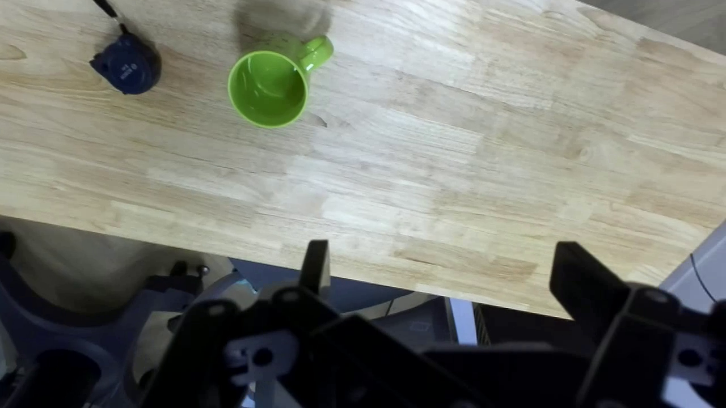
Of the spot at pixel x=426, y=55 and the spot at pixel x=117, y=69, the spot at pixel x=117, y=69 is higher.
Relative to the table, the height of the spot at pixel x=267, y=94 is 2.1 cm.
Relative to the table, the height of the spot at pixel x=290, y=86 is 1.5 cm.
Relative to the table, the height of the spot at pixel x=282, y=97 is 2.2 cm.
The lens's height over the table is 53.7 cm.
